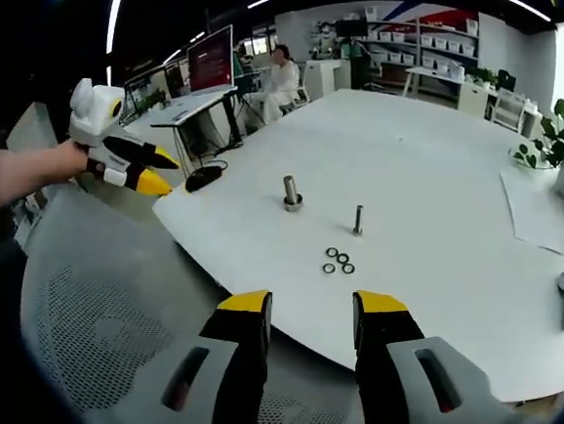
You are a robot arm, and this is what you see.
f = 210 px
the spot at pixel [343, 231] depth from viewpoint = 0.34 m
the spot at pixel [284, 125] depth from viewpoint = 0.73 m
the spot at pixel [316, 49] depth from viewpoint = 3.78 m
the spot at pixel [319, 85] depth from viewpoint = 3.12 m
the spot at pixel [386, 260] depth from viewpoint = 0.28 m
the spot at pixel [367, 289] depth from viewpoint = 0.25 m
